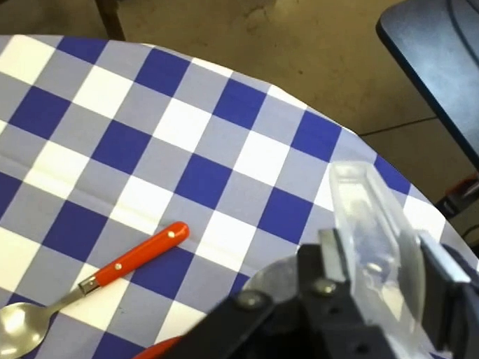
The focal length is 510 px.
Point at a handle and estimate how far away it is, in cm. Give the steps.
Location: (169, 237)
Edge pixels: (96, 282), (187, 226)
Apparent size = sqrt((187 - 96)^2 + (282 - 226)^2) = 107 px
Real size: about 8.9 cm
Distance = focal length * real size / apparent size = 510 * 8.9 / 107 = 42.4 cm
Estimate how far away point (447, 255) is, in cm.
15.0
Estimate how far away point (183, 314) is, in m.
0.45
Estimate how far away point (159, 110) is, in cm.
50.8
